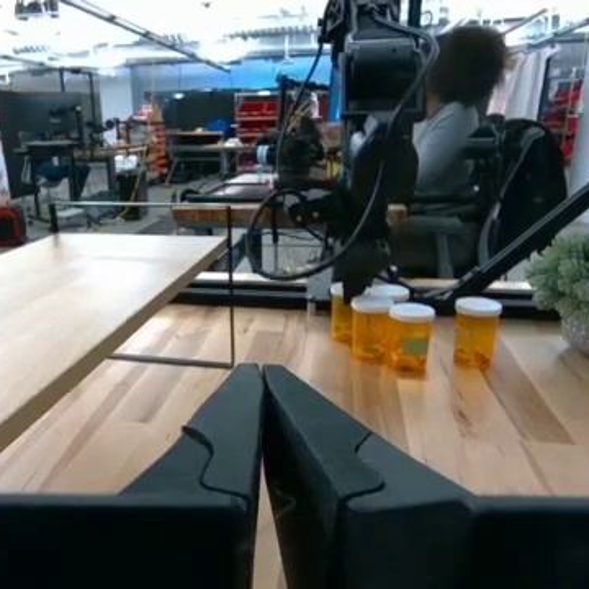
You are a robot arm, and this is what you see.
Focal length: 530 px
At its longest, the translucent orange pill bottle at <476, 319> measures roughly 7.6cm.
